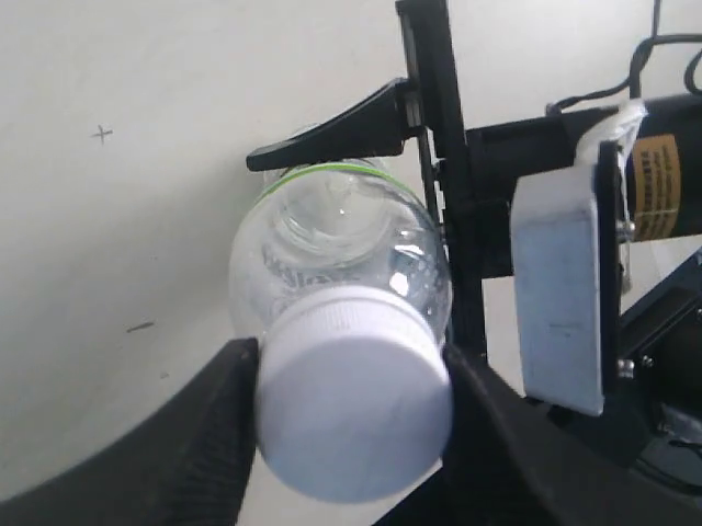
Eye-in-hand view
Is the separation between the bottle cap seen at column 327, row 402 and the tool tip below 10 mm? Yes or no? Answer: No.
